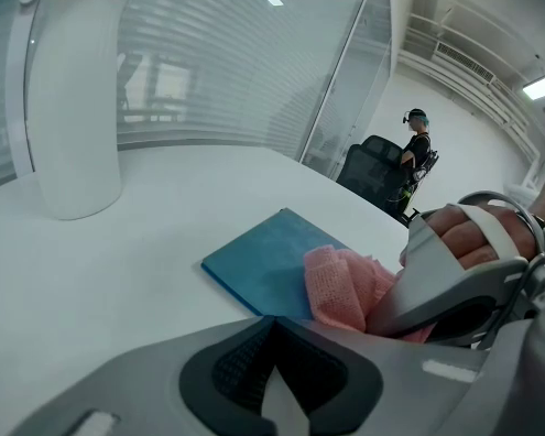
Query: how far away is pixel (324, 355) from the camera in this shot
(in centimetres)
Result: 6
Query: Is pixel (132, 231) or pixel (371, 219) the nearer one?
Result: pixel (132, 231)
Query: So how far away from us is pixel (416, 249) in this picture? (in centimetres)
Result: 10
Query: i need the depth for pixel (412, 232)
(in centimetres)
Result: 12
